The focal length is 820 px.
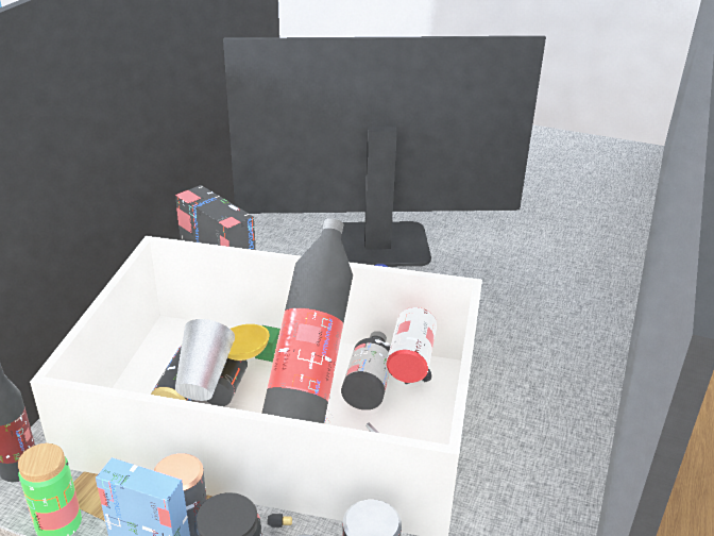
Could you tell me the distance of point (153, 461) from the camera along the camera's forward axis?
3.855 feet

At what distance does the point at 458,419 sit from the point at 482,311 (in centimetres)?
51.2

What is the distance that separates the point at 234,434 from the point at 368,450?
0.18 metres

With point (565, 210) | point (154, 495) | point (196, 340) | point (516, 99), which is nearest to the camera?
point (154, 495)

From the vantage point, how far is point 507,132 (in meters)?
1.64

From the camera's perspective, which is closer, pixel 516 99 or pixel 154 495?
pixel 154 495

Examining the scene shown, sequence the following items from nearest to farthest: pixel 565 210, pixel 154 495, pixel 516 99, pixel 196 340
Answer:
pixel 154 495
pixel 196 340
pixel 516 99
pixel 565 210

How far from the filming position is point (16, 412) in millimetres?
1146

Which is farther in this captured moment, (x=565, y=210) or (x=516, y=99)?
(x=565, y=210)

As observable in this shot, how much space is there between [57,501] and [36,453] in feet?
0.23

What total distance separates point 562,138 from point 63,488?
1.63 metres

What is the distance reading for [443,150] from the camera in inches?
64.90

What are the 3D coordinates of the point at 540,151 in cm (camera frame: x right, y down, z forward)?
(48.0, -30.5, 216.9)

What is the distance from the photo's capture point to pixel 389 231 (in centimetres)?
171.6

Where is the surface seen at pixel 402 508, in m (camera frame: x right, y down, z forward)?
(0.062, 0.329, 1.122)

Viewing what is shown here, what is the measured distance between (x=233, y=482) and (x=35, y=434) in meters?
0.36

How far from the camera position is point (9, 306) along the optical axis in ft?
5.18

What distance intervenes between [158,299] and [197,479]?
0.53 meters

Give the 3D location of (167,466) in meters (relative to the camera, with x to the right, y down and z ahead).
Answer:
(-0.251, 0.262, 1.076)

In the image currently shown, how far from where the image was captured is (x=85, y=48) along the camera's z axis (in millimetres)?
1629

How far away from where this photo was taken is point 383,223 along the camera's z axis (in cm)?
170.5

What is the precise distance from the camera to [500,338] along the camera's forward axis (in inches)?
59.58
